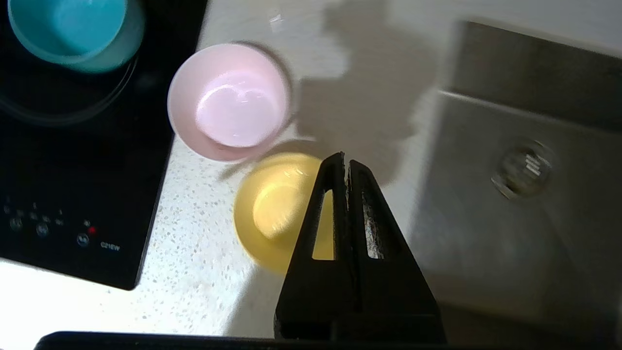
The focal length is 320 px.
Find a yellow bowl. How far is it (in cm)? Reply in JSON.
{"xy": [273, 197], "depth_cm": 36.5}
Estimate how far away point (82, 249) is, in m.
0.355
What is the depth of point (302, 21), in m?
0.372
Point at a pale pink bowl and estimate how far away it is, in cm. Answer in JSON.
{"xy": [227, 103], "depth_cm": 36.5}
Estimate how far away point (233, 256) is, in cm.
36.2
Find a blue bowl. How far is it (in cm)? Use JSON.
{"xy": [80, 34], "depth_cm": 35.6}
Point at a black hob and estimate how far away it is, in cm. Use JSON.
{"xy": [87, 134], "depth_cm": 35.9}
